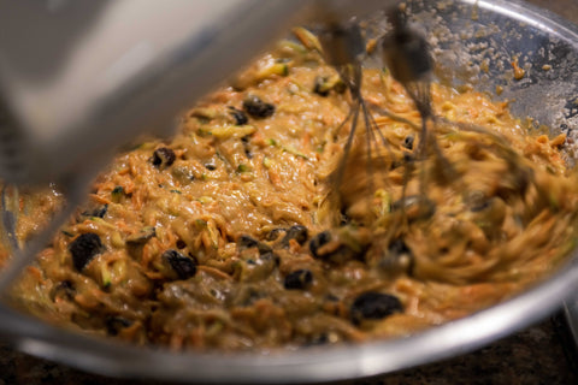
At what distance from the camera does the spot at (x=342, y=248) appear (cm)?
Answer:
30.5 cm
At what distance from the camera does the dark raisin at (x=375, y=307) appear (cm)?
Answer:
27.7 cm
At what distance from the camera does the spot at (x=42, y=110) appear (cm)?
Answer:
20.9 cm
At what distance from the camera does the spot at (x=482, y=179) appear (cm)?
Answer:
31.6 cm
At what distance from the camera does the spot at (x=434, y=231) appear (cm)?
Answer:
30.1 cm
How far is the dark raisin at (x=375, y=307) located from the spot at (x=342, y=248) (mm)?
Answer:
34 mm
